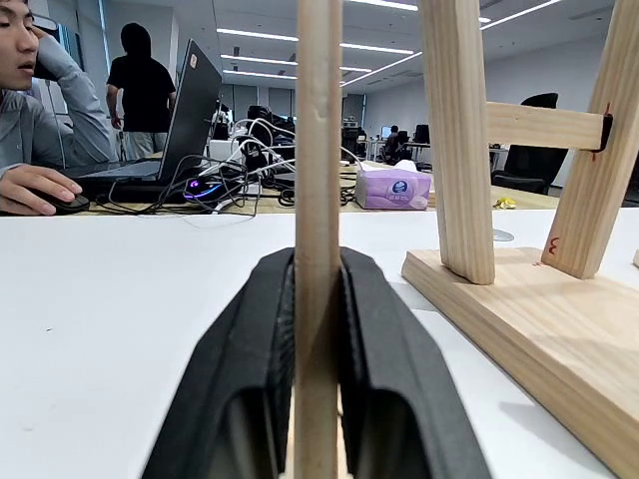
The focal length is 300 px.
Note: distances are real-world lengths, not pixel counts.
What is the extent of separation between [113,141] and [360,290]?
1008mm

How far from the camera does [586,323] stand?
6.93 inches

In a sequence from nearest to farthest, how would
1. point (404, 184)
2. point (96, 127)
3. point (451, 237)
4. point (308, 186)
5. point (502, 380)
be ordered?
point (308, 186) → point (502, 380) → point (451, 237) → point (404, 184) → point (96, 127)

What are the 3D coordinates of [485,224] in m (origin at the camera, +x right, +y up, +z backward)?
(0.111, 0.016, -0.201)

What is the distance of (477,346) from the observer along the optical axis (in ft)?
0.624

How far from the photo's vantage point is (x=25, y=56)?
0.635 m

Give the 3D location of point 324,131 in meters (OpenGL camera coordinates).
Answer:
(0.002, 0.030, -0.076)

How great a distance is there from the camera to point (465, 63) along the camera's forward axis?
0.175 metres

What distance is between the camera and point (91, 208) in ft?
1.619

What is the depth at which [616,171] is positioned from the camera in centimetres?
22.3

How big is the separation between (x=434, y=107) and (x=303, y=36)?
0.510 feet

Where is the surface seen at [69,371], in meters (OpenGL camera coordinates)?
(-0.131, -0.065, -0.159)

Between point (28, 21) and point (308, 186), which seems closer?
point (308, 186)

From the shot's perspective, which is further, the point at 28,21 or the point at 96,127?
the point at 96,127

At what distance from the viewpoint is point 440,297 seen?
0.741ft

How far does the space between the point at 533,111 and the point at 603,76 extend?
7.7 centimetres

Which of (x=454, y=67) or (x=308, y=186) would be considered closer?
(x=308, y=186)

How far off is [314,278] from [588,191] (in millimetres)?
271

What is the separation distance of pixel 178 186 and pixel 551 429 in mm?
531

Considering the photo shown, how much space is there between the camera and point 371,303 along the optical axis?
6.7 centimetres

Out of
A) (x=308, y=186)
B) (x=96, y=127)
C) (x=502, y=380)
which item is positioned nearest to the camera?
(x=308, y=186)

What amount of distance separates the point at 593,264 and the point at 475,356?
0.486 feet

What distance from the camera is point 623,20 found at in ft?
0.676
